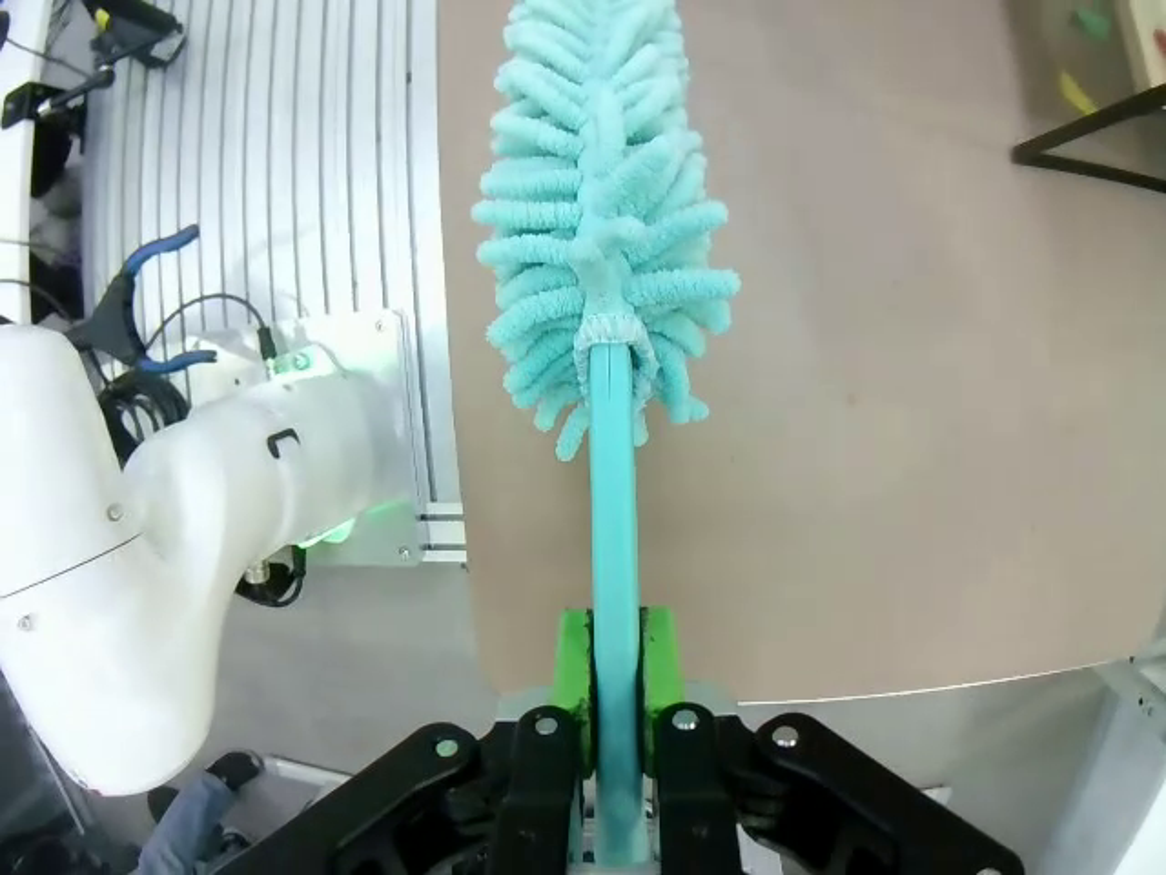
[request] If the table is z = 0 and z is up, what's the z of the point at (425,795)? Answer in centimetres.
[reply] 34.5
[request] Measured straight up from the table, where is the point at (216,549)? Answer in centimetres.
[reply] 12.7
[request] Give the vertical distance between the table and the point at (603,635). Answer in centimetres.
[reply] 30.4
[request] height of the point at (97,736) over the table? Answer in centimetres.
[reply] 24.2
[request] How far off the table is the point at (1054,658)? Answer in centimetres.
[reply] 0.0
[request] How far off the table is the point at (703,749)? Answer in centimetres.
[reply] 33.5
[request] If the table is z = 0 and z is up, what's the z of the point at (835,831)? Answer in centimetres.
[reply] 34.6
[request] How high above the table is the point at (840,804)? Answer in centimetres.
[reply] 34.6
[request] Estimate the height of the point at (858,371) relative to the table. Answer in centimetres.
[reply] 0.0
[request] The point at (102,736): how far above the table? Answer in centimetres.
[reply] 24.0
